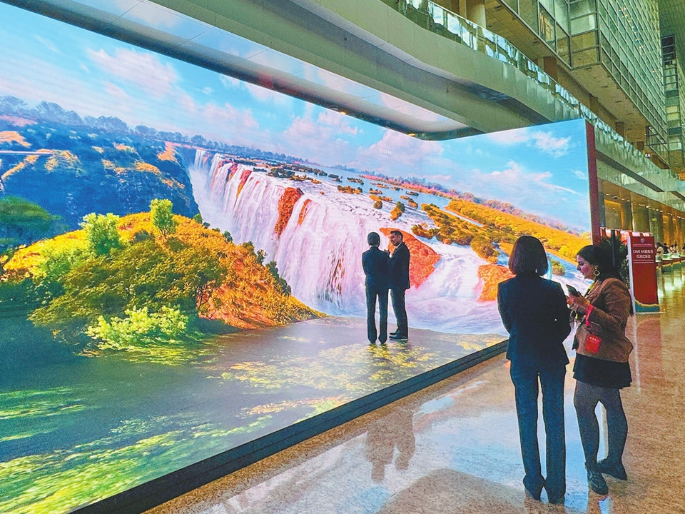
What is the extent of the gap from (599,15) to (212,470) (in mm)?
16014

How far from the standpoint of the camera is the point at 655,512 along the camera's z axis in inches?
84.3

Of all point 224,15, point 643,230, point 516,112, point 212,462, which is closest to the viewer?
point 212,462

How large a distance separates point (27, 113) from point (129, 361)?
2658mm

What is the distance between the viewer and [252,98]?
6.20 metres

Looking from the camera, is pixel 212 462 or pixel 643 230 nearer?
pixel 212 462

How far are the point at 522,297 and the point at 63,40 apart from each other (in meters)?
4.76

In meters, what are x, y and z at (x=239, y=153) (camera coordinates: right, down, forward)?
(-1.55, -1.54, 6.40)

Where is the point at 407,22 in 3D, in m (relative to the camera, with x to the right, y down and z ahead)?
(0.92, -3.38, 6.37)

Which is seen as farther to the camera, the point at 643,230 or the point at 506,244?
the point at 643,230

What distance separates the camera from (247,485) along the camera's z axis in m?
2.37

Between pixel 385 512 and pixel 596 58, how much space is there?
1534 centimetres

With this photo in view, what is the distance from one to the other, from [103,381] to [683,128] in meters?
33.6

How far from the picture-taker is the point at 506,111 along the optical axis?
9.53 m

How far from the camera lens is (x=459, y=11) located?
10466mm

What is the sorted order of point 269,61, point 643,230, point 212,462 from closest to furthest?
point 212,462, point 269,61, point 643,230

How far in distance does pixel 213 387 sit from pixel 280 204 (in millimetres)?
4348

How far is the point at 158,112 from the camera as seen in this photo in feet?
16.9

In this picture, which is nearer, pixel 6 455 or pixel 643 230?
pixel 6 455

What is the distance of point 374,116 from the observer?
7786 mm

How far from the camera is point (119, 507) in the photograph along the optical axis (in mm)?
2045

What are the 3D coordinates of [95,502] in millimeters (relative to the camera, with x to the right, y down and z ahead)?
(-1171, 1166, 1982)

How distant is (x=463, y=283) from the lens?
998 cm
